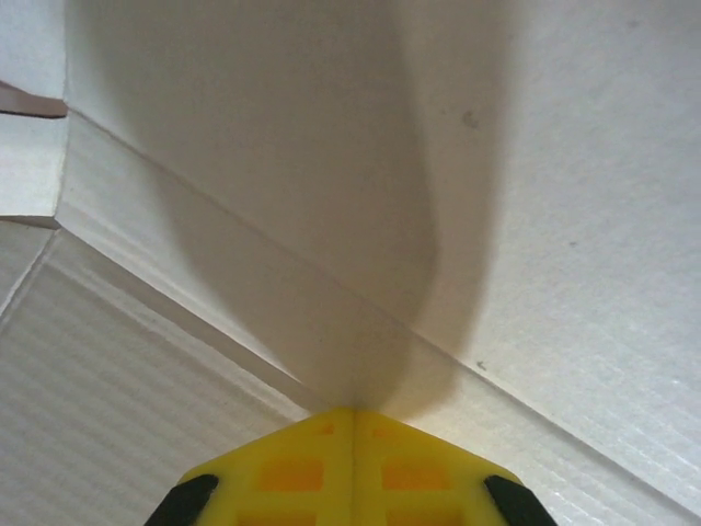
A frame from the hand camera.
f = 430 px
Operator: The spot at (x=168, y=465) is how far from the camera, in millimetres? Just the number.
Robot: 95
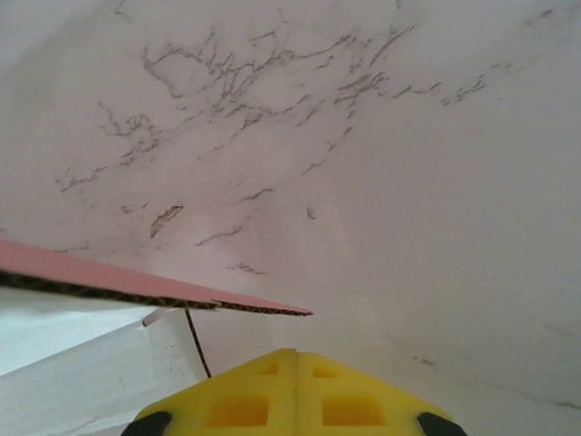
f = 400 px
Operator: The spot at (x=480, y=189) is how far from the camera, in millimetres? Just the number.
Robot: 93
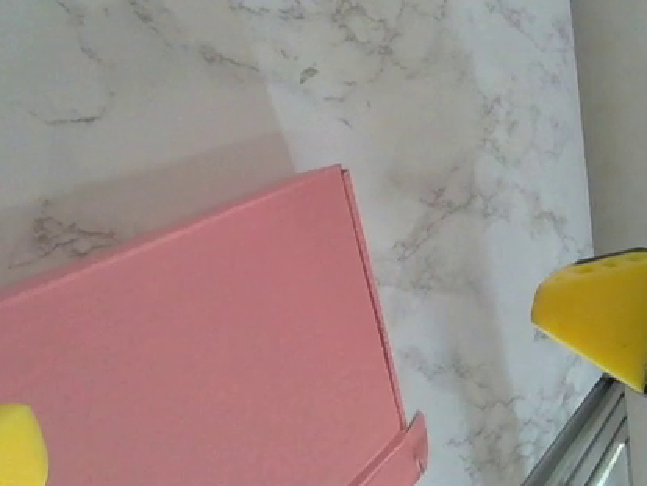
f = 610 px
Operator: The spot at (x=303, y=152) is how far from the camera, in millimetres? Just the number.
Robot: 284
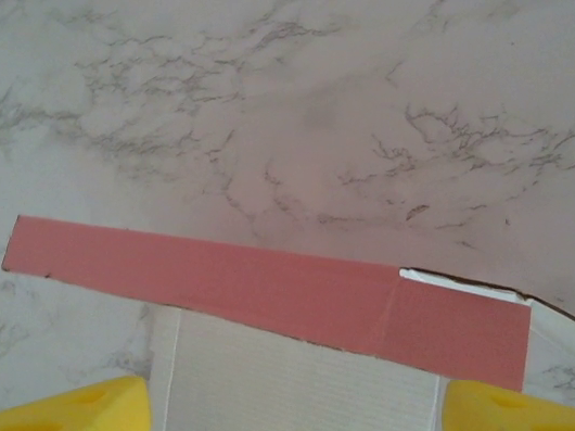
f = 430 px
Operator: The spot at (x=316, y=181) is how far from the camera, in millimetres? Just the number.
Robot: 283
